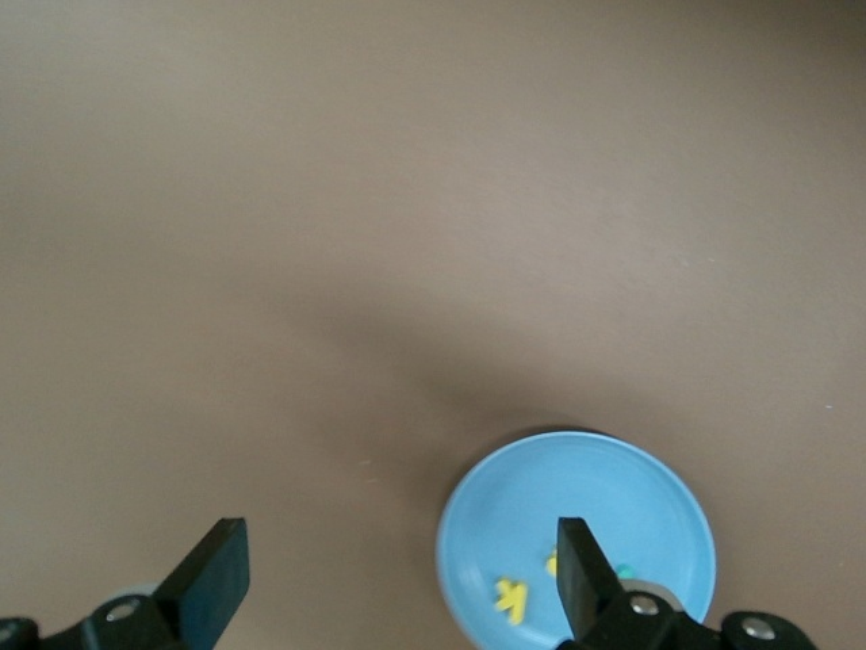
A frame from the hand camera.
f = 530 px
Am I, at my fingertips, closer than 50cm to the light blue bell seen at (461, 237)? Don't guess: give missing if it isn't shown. missing
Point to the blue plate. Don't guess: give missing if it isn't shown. (581, 481)
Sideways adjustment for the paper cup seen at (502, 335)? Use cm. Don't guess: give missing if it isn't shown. missing
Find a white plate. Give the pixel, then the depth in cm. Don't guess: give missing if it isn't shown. missing
